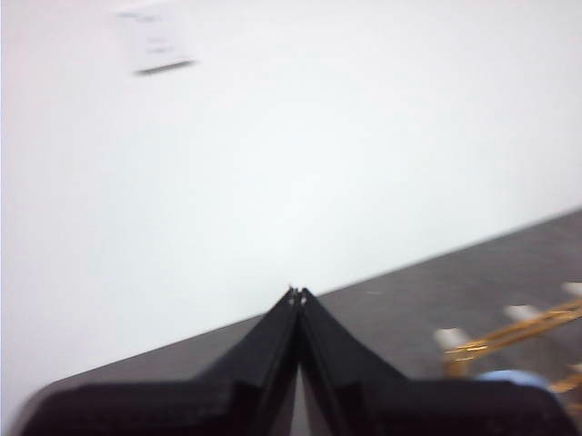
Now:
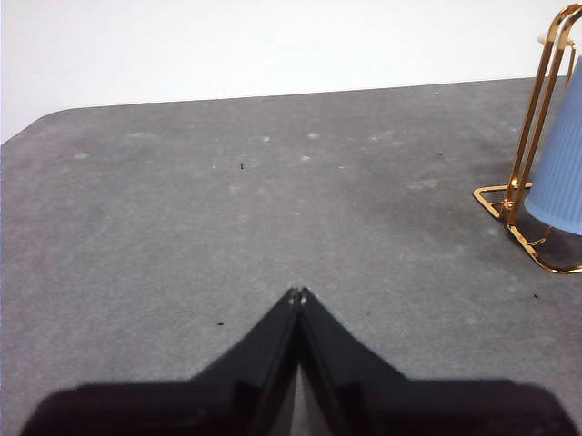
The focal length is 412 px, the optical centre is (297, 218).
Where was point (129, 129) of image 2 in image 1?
hidden
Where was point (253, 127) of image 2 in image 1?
hidden
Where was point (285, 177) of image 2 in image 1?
out of view
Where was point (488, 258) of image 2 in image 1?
out of view
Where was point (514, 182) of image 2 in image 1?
out of view
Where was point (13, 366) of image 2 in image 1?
out of view
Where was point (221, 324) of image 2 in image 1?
out of view
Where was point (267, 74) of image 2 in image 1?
[223, 311]
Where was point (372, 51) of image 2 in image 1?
[308, 272]
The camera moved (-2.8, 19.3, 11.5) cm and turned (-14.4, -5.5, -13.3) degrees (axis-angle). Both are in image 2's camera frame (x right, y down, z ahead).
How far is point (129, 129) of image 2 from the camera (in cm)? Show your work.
Match in image 1: hidden, so can't triangulate
Depth by eye ≈ 61.9 cm
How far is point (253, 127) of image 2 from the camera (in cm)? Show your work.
Match in image 1: hidden, so can't triangulate
Depth by eye ≈ 59.8 cm
